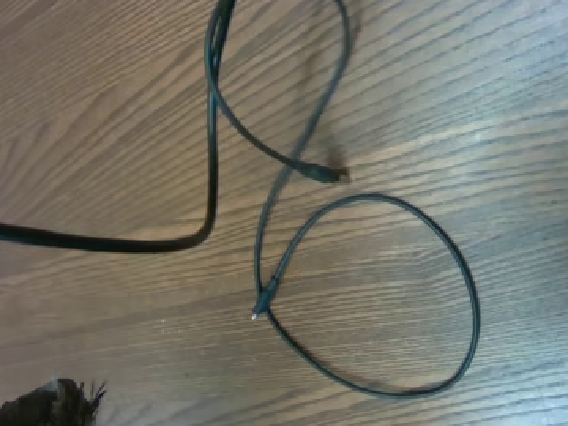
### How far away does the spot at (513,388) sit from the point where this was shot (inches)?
12.8in.

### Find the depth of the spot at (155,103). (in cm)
Depth: 42.5cm.

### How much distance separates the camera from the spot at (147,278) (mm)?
478mm or so.

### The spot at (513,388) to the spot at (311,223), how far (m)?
Looks like 0.181m.

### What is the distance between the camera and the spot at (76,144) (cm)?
That's 48.3cm.

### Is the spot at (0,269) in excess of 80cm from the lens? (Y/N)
N

